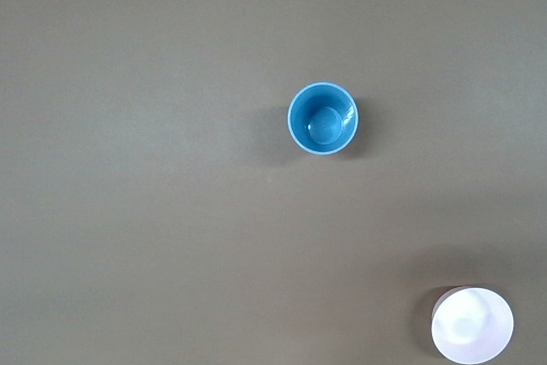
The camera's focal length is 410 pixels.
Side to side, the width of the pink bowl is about 4.7 in.
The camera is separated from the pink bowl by 24.7 in.
